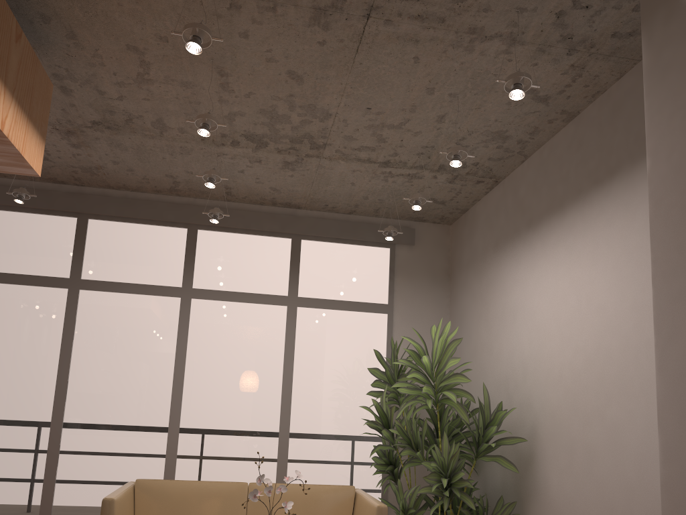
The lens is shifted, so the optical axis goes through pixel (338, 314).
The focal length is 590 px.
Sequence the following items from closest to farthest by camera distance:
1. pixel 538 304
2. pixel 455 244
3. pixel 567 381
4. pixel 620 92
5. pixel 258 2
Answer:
pixel 258 2, pixel 620 92, pixel 567 381, pixel 538 304, pixel 455 244

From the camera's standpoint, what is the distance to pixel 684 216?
1.90 meters

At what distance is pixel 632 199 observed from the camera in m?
3.31

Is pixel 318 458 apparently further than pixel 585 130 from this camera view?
Yes

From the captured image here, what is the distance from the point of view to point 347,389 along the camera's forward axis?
579 centimetres

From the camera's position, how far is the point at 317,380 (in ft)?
18.9

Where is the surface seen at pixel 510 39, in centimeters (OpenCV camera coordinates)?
(93, -149, 319)

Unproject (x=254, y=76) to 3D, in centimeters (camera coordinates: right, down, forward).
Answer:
(-52, -148, 367)

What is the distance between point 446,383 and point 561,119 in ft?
6.46

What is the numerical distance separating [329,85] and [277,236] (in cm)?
235

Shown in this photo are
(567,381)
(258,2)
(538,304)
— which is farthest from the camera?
(538,304)

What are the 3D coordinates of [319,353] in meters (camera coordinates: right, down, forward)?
(-0.19, 0.37, 5.80)

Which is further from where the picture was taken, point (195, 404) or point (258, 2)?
point (195, 404)

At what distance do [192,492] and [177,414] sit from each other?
1.37m

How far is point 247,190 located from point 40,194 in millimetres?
1942

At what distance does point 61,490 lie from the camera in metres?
5.22

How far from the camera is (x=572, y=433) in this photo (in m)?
3.71

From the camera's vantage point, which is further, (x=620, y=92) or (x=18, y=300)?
(x=18, y=300)

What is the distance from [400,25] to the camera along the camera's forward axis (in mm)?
3120

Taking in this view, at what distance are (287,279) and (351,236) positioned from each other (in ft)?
2.58

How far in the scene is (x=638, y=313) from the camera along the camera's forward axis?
3.18 meters

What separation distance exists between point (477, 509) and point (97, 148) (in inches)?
164

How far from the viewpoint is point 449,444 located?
4695 mm
